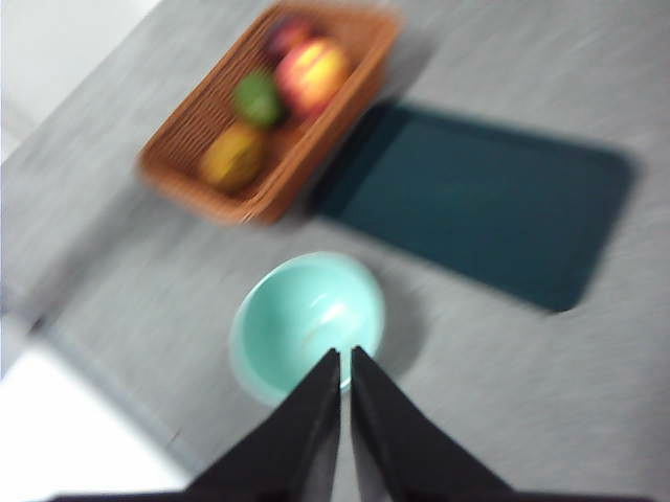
estimated 3D distance, the spot at pixel (508, 264) to the spot at pixel (445, 183) (m): 0.102
the spot at pixel (366, 403) or the spot at pixel (181, 306) farther away: spot at pixel (181, 306)
the spot at pixel (562, 249)-the spot at pixel (314, 67) closer to camera: spot at pixel (562, 249)
